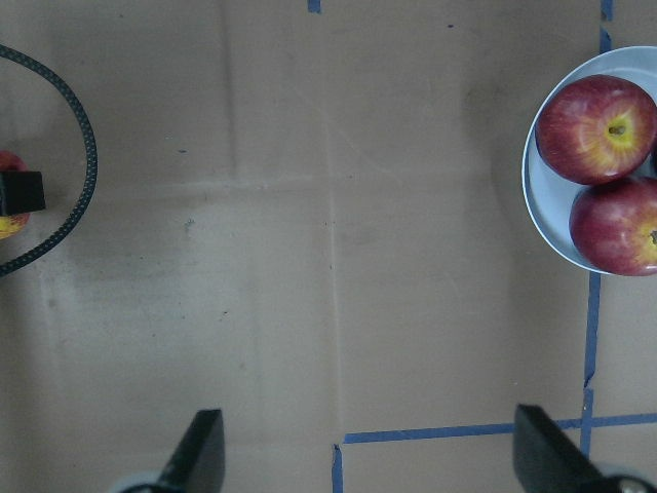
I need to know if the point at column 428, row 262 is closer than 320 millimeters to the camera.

nope

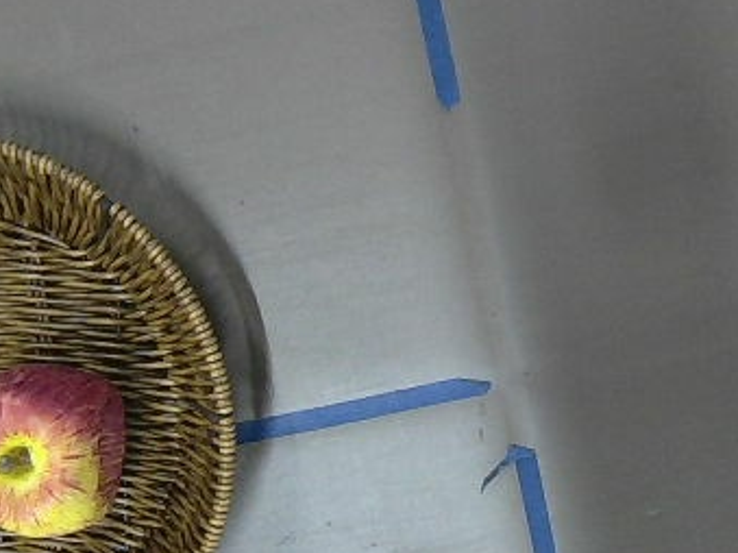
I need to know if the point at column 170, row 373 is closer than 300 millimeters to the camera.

nope

